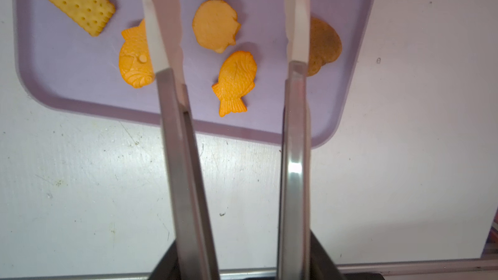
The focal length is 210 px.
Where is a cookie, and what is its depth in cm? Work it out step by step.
Location: (216, 25)
Opposite edges: (194, 16), (236, 33)
Apparent span = sqrt((236 - 194)^2 + (33 - 16)^2) = 45 px
Physical span ≈ 4.0 cm
Distance from the camera = focal length * physical span / apparent span = 210 * 4.0 / 45 = 18.7 cm
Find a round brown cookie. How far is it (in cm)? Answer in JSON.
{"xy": [324, 46], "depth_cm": 21.0}
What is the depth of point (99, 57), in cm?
20.3
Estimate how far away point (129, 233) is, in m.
0.248
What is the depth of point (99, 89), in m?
0.210
